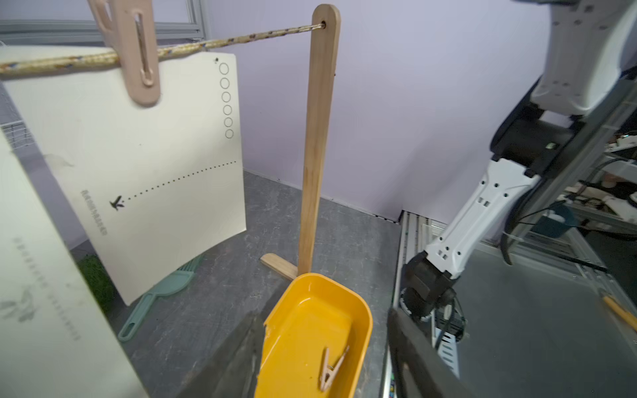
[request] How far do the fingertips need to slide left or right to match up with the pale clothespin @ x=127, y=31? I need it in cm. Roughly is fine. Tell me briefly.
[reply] Roughly 9cm left.
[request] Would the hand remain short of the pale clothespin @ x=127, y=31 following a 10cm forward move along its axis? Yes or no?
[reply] no
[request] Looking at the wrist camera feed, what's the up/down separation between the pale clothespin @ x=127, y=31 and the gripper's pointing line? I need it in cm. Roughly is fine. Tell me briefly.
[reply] Move 10cm up.
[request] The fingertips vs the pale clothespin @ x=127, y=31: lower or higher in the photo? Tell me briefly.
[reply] In the photo, the fingertips appear lower than the pale clothespin @ x=127, y=31.
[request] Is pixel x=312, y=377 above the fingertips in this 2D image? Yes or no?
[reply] No.
